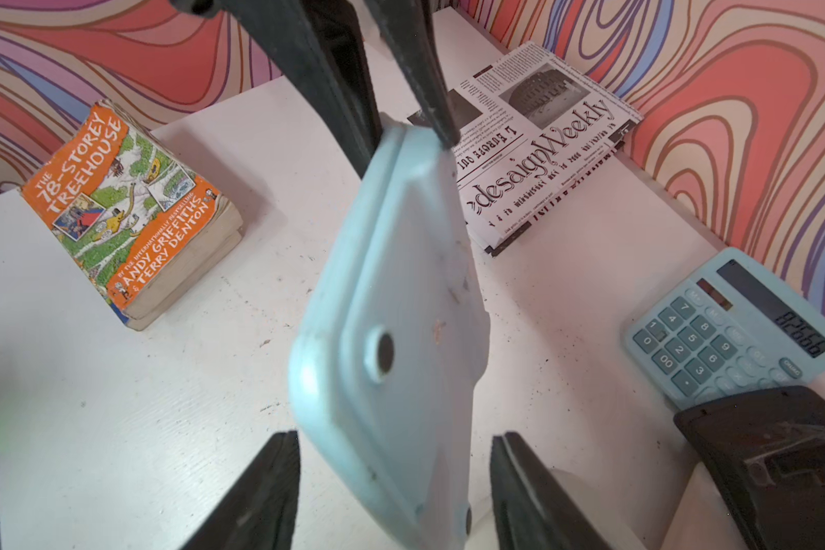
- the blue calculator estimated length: 0.158 m.
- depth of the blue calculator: 0.327 m.
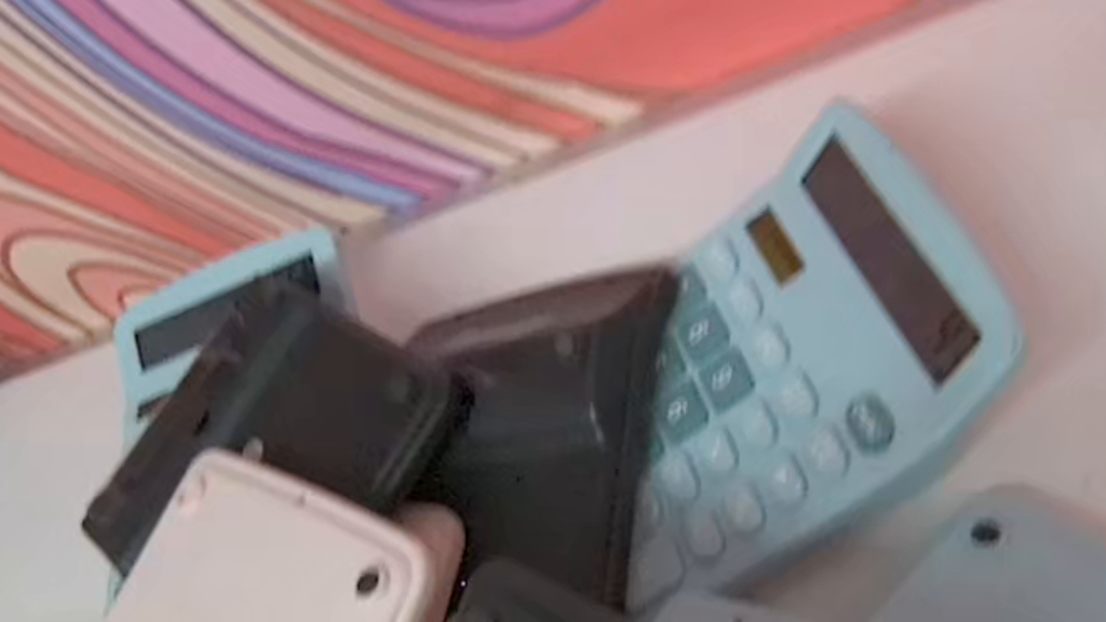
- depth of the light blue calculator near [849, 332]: 0.339 m.
